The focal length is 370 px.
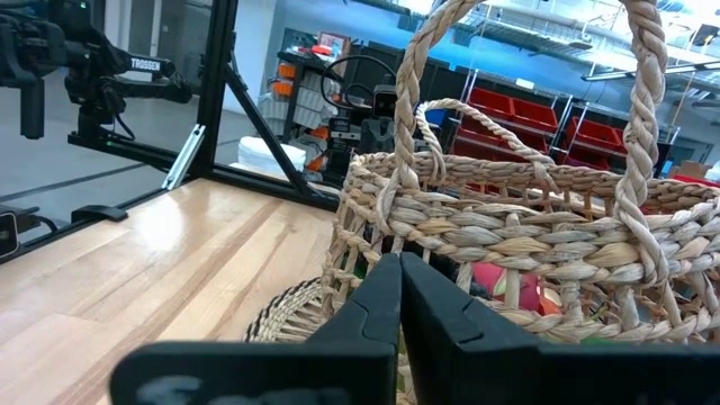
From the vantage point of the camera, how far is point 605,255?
161mm

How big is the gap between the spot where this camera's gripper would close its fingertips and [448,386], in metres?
0.048

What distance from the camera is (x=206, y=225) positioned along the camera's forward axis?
0.548 metres

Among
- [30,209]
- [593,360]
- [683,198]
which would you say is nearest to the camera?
[593,360]

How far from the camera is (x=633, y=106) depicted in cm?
16.3

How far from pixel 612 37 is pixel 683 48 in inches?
28.67

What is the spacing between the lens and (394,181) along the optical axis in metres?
0.207

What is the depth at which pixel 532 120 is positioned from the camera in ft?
13.010

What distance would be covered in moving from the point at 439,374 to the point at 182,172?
2.316 ft

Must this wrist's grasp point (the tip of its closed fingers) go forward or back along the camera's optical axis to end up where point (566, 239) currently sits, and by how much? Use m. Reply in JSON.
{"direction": "forward", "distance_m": 0.057}

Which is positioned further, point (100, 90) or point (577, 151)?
point (577, 151)

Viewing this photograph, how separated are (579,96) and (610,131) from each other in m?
0.649

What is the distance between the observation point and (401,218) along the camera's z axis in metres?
0.201

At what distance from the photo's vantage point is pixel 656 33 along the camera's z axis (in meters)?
0.154

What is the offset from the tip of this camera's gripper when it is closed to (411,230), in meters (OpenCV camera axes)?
(0.016, -0.005, 0.086)

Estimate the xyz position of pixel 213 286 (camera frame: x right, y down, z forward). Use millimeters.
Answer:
(-168, 92, 410)

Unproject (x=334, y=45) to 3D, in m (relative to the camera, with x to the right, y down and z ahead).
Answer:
(-0.241, -1.405, 3.209)

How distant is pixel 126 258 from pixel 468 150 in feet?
12.693

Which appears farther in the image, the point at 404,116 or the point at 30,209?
the point at 30,209

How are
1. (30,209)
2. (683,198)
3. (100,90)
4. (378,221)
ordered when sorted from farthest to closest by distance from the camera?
(100,90), (30,209), (683,198), (378,221)

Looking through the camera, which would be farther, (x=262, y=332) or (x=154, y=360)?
(x=262, y=332)

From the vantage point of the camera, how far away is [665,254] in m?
0.167

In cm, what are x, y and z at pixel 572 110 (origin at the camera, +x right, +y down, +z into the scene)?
(239.0, -106.7, 411.6)

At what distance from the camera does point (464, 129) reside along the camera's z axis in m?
3.914

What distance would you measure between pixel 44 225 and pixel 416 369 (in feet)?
1.802

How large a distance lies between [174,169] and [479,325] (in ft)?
2.324

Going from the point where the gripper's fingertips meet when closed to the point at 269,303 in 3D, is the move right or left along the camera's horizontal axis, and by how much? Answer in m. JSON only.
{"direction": "left", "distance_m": 0.111}
